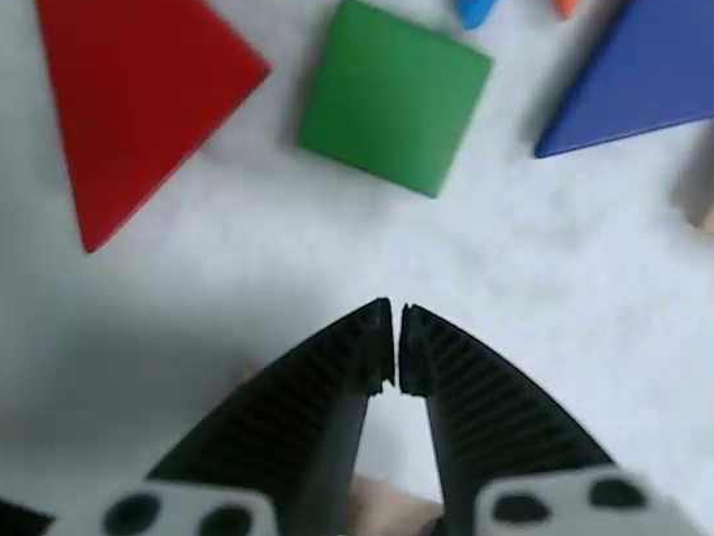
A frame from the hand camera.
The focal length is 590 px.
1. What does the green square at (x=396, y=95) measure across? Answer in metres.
Looks like 0.038 m.
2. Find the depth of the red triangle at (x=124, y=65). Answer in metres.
It's roughly 0.134 m from the lens.
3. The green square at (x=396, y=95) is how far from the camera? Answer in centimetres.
Its depth is about 13.5 cm.
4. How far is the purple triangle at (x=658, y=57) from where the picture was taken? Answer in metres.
Its depth is about 0.132 m.
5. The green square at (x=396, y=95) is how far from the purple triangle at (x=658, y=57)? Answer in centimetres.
They're about 5.9 cm apart.
